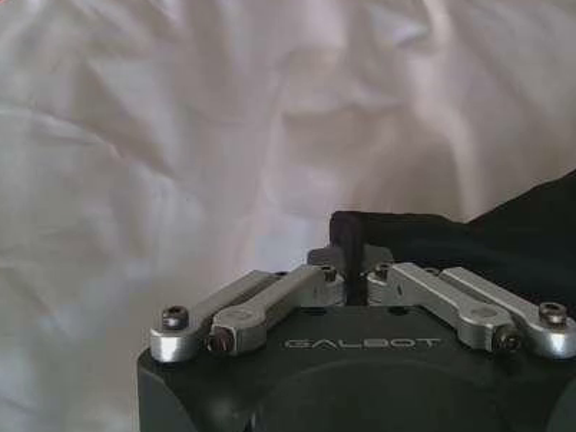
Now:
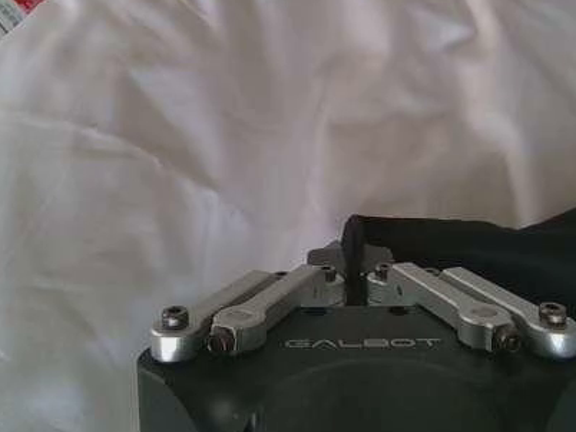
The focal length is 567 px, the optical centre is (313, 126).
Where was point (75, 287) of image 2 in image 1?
[28, 266]
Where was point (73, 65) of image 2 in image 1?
[34, 55]
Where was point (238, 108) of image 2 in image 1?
[196, 99]
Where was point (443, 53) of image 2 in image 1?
[397, 49]
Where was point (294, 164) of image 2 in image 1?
[249, 152]
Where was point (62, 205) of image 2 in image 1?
[18, 189]
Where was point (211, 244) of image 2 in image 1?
[165, 228]
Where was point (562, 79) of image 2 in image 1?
[509, 74]
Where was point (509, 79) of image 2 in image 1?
[459, 73]
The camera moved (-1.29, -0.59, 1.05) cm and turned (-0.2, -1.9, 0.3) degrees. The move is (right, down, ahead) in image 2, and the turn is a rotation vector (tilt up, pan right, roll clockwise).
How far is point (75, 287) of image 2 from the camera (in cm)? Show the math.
Match in image 1: (28, 266)
Lens distortion: small
Corrected for the turn = (28, 266) rotated by (0.2, 1.9, -0.3) degrees = (52, 263)
Parallax in y = 263 - 287 = -24 px
Pixels from centre = 263 - 126 = 137 px
Depth = (focal length × move down - pixels from centre × move ahead) / parallax = (567 × (-0.59) - 137 × 1.05) / (-24) = (-334.53 - 143.85) / (-24) = -478.38 / (-24) = 19.9 cm
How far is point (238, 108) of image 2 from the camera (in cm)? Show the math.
Match in image 1: (196, 99)
Lens distortion: small
Corrected for the turn = (196, 99) rotated by (0.2, 1.9, -0.3) degrees = (215, 98)
Parallax in x = 215 - 238 = -23 px
Pixels from centre = 215 - 313 = -98 px
Depth = (focal length × move right - pixels from centre × move ahead) / parallax = (567 × (-1.29) - (-98) × 1.05) / (-23) = (-731.43 - (-102.9)) / (-23) = -628.53 / (-23) = 27.3 cm
